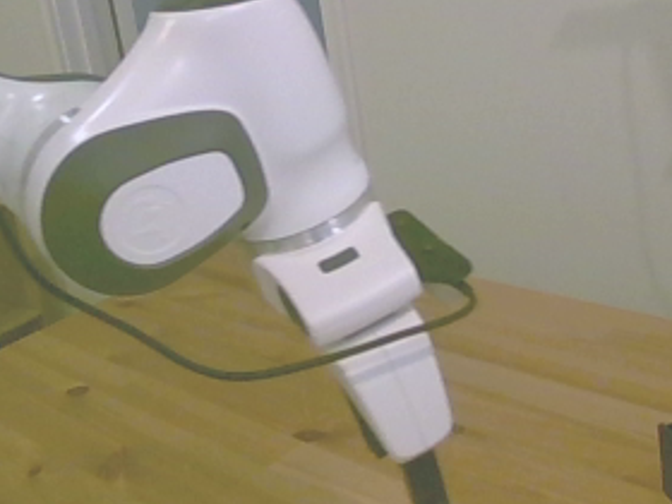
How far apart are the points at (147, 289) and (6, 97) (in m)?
0.150
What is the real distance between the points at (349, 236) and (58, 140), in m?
0.157
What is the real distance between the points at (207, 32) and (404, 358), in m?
0.192
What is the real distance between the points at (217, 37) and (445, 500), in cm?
31.0
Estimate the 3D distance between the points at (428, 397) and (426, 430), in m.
0.018
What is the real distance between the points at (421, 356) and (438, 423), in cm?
3.8
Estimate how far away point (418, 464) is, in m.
0.544
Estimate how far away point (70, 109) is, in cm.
49.2
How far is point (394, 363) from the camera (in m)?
0.478
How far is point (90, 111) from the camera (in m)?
0.463
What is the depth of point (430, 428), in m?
0.489
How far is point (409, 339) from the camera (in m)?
0.482
